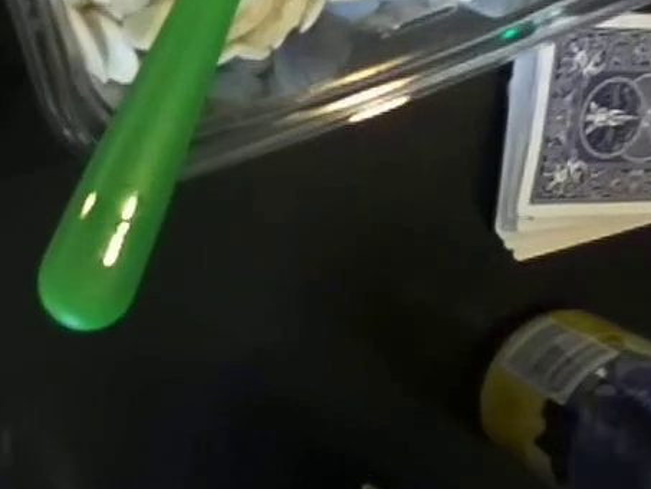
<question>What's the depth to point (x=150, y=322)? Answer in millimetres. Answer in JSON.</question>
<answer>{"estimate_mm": 324}</answer>
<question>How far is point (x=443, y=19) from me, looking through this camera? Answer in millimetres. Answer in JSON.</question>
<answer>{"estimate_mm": 276}</answer>
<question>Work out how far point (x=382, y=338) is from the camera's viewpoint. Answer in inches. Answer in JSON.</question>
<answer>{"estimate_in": 14}</answer>
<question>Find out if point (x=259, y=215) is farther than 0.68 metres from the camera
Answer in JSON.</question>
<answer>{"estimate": false}</answer>
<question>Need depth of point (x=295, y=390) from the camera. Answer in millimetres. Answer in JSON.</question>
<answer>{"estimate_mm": 353}</answer>
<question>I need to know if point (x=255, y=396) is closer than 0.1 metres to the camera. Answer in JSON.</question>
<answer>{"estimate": false}</answer>
